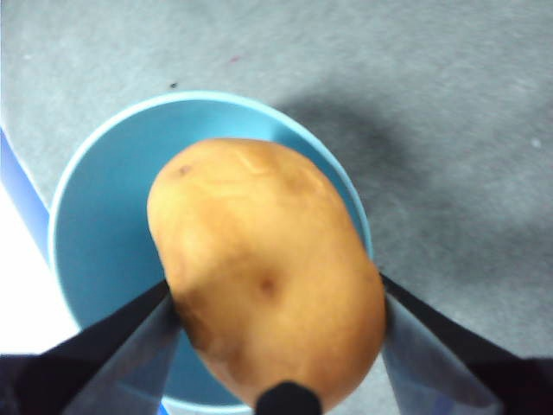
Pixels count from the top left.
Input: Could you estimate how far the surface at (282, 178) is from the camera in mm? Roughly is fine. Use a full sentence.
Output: From where the picture was taken, the surface at (282, 178) is about 100 mm away.
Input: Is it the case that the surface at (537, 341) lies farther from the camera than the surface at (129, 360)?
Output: yes
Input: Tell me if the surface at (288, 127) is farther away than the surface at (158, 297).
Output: yes
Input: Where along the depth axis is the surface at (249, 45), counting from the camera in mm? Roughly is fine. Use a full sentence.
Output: From the viewpoint of this photo, the surface at (249, 45) is 185 mm away.
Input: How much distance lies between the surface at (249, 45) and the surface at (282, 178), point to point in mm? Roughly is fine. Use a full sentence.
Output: Measured point to point, the surface at (249, 45) and the surface at (282, 178) are 111 mm apart.
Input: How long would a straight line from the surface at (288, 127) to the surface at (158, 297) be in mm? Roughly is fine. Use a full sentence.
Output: distance from the surface at (288, 127) to the surface at (158, 297) is roughly 77 mm
